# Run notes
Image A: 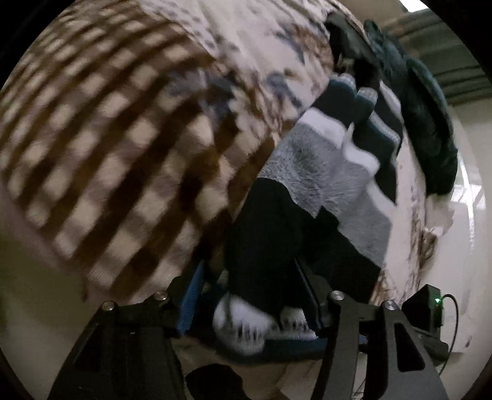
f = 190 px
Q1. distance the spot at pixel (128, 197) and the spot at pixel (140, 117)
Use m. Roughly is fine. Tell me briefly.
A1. I get 0.05 m.

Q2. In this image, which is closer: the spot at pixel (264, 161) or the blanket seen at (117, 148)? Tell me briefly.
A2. That would be the blanket seen at (117, 148).

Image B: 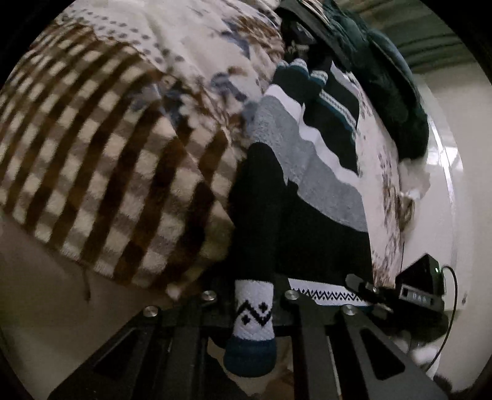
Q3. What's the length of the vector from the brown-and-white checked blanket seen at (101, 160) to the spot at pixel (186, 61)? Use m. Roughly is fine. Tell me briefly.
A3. Best guess: 0.13 m.

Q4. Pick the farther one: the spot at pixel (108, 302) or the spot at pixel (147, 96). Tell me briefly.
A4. That's the spot at pixel (147, 96).

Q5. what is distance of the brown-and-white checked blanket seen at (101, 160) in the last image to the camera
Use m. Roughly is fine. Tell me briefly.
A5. 0.10 m.

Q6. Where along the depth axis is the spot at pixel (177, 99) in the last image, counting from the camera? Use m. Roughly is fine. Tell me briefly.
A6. Close to 0.13 m.

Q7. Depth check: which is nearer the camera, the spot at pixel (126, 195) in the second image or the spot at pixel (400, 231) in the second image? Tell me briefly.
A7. That would be the spot at pixel (126, 195) in the second image.

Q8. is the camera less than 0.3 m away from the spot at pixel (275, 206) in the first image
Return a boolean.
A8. True

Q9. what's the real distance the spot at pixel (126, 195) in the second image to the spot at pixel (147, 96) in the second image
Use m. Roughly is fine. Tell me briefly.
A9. About 0.08 m, straight-line.

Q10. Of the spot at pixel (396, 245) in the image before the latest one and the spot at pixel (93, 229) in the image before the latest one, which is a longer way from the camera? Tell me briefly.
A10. The spot at pixel (396, 245) in the image before the latest one, by depth.

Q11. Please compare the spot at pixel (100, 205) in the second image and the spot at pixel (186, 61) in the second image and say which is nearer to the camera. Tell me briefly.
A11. The spot at pixel (100, 205) in the second image is the nearer one.

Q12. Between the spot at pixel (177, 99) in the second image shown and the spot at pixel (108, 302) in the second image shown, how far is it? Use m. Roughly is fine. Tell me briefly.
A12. Roughly 0.17 m in a straight line.

